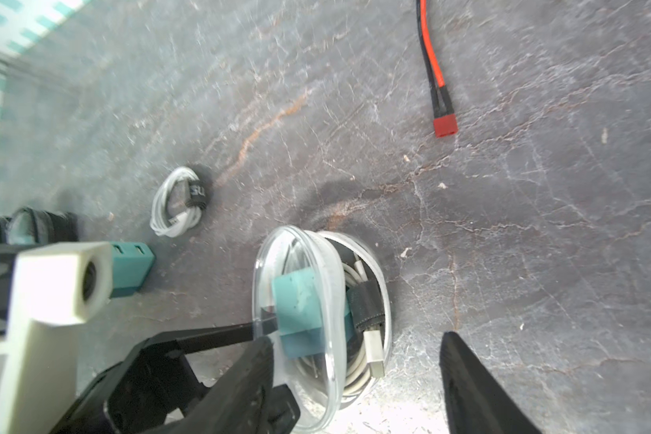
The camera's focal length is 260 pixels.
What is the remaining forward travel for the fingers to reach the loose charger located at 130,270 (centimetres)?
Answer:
13.6 centimetres or so.
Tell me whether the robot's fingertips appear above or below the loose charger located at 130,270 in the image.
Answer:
In the image, the robot's fingertips are below the loose charger located at 130,270.
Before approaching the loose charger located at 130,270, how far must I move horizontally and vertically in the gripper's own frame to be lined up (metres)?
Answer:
It's 0.214 metres to the left and 0.076 metres down.
